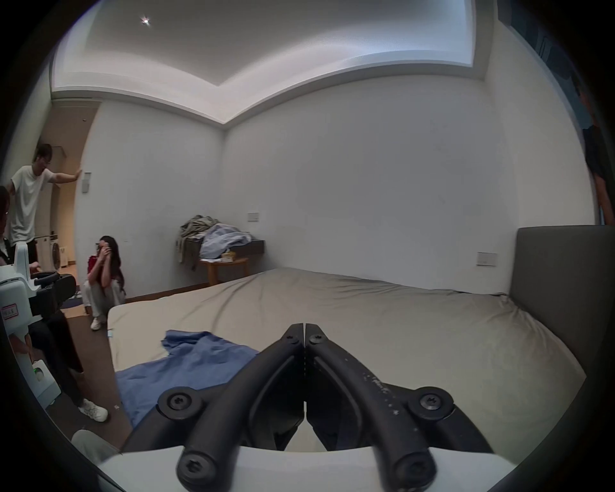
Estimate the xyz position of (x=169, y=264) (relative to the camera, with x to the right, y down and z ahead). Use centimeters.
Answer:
(-163.6, 20.7, 174.4)

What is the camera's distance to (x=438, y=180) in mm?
1035

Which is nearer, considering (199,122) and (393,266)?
(393,266)

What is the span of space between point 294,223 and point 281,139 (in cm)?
93.2

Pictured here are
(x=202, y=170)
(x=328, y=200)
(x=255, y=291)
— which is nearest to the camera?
(x=255, y=291)

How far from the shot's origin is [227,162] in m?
2.185

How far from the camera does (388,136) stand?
1.184 metres

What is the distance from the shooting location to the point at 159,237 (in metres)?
1.625

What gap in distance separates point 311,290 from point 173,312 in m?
0.800

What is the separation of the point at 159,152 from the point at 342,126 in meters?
2.044

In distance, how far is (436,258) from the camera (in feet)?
3.569

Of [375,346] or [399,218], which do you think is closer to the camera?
[375,346]

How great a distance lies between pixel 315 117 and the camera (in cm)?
148.9

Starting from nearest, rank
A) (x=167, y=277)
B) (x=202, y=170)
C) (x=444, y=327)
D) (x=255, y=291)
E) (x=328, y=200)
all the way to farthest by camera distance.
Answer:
(x=444, y=327)
(x=255, y=291)
(x=328, y=200)
(x=167, y=277)
(x=202, y=170)

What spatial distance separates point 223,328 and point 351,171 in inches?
54.29

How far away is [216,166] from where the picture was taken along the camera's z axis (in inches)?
86.82

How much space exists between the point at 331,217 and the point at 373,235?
1.241ft

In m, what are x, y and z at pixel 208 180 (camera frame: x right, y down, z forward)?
(-1.344, -0.887, 2.118)

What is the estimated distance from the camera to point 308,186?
5.178ft

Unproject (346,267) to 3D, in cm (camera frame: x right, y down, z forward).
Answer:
(31.3, 17.1, 145.0)

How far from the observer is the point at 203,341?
1.586ft

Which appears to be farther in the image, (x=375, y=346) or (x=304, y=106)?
(x=304, y=106)

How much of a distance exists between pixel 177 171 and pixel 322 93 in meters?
1.878
